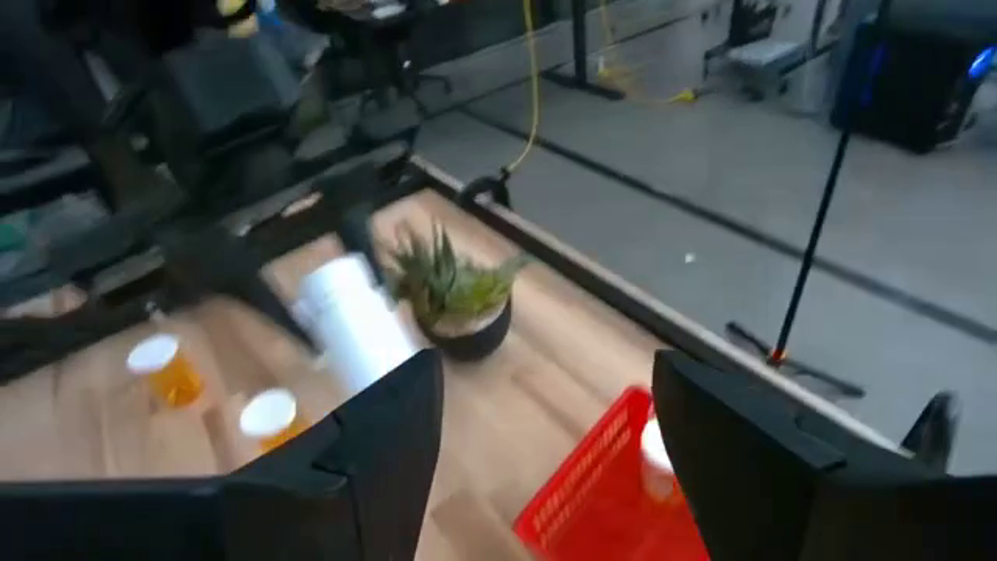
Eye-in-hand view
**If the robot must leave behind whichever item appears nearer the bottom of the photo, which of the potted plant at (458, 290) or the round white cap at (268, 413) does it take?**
the potted plant

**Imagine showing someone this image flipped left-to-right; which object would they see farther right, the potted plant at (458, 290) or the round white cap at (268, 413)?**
the round white cap

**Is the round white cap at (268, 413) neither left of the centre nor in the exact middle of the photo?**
no

